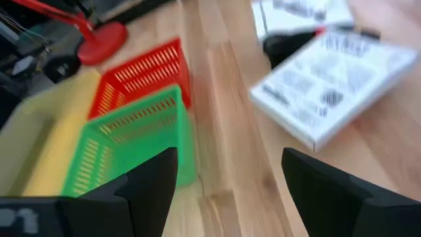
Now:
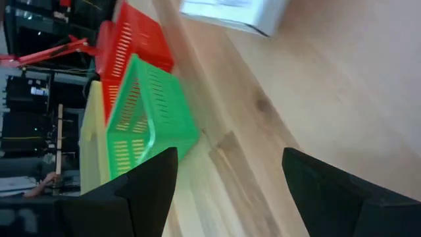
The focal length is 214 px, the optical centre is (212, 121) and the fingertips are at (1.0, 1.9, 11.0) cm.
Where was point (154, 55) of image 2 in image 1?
[185, 93]
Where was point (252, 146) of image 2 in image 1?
[248, 211]
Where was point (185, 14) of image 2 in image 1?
[253, 96]
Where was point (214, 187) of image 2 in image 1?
[191, 233]
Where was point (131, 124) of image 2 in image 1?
[115, 131]
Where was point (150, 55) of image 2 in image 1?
[184, 92]
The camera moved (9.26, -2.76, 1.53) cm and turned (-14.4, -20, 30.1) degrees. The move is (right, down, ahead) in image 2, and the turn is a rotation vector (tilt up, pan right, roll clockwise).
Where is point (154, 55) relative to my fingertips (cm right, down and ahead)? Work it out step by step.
Match in image 1: (185, 93)
Lens distortion: small
Without the rotation = (185, 93) rotated by (14.4, 20, -30.1) degrees = (232, 36)
Disparity in x = 232 - 154 = 78 px
Pixels from centre = 232 - 212 = 20 px
Depth = (focal length * move right - pixels from centre * move ahead) / disparity = (214 * 9.26 - 20 * 1.53) / 78 = (1981.64 - 30.6) / 78 = 1951.04 / 78 = 25.0 cm
Right of the camera = (x - centre x) * depth / focal length = (154 - 212) * 25.0 / 214 = -6.8 cm
Down from the camera = (y - centre y) * depth / focal length = (55 - 121) * 25.0 / 214 = -7.7 cm
From the fingertips = (right, down, depth) - fingertips = (-6.8, -7.7, 25.0) - (1.0, 1.9, 11.0) = (-7.8, -9.6, 14.0) cm
Would the fingertips close on that exact spot? no
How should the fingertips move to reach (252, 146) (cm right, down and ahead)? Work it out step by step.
Match in image 1: (248, 211)
Lens distortion: small
Without the rotation = (248, 211) rotated by (14.4, 20, -30.1) degrees = (358, 111)
Disparity in x = 358 - 252 = 106 px
Pixels from centre = 358 - 212 = 146 px
Depth = (focal length * move right - pixels from centre * move ahead) / disparity = (214 * 9.26 - 146 * 1.53) / 106 = (1981.64 - 223.38) / 106 = 1758.26 / 106 = 16.6 cm
Right of the camera = (x - centre x) * depth / focal length = (252 - 212) * 16.6 / 214 = 3.1 cm
Down from the camera = (y - centre y) * depth / focal length = (146 - 121) * 16.6 / 214 = 1.9 cm
From the fingertips = (right, down, depth) - fingertips = (3.1, 1.9, 16.6) - (1.0, 1.9, 11.0) = (2.1, 0.0, 5.6) cm
Would the fingertips close on that exact spot? no
